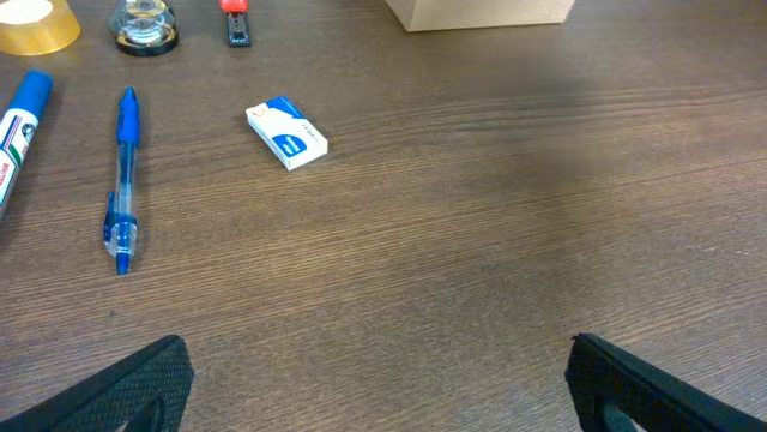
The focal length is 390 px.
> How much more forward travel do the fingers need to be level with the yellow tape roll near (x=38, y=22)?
about 23.7 cm
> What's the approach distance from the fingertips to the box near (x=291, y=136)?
about 17.9 cm
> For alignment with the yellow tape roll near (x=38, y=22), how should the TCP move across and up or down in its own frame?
24.5 cm to the left / 7.6 cm up
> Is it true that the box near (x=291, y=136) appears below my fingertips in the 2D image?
no
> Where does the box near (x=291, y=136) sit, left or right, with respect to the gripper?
left
